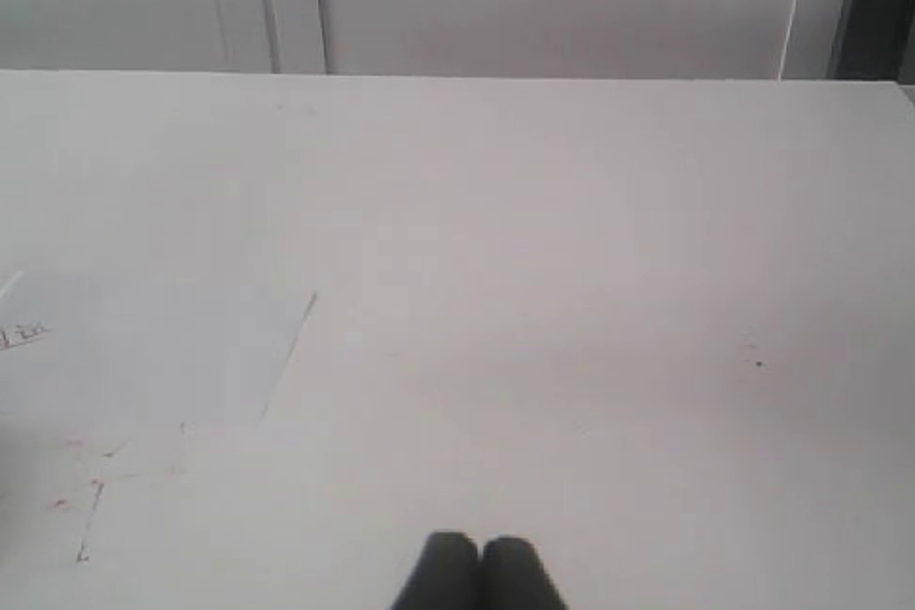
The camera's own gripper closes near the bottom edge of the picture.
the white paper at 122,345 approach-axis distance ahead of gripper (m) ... 0.33
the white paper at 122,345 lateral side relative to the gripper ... left
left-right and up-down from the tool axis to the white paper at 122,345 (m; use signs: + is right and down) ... -0.17, 0.08
